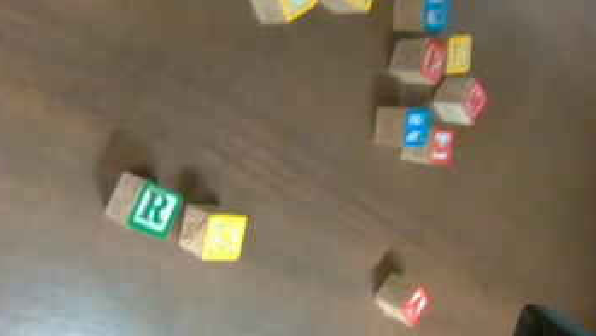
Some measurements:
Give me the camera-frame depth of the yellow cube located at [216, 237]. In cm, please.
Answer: 36.2
